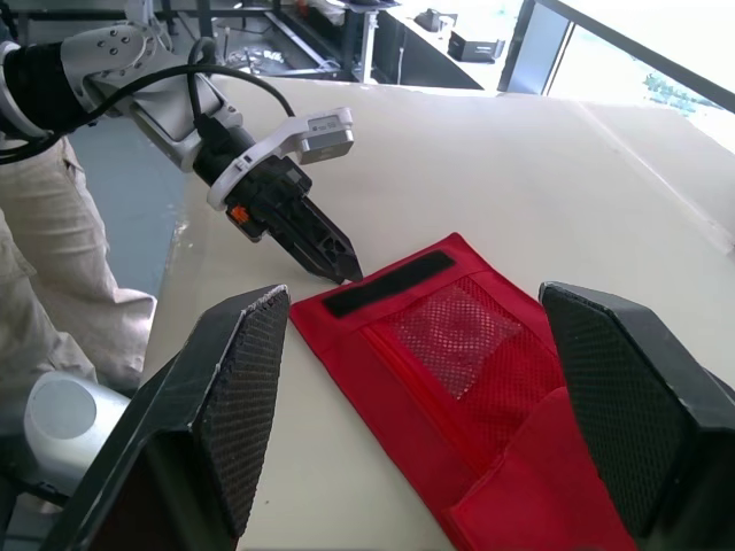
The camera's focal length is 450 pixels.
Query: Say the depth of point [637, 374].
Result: 6.7 cm.
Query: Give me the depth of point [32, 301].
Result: 51.7 cm.
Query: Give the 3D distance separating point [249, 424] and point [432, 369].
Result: 25.6 cm.
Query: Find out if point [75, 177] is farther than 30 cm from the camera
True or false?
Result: True.
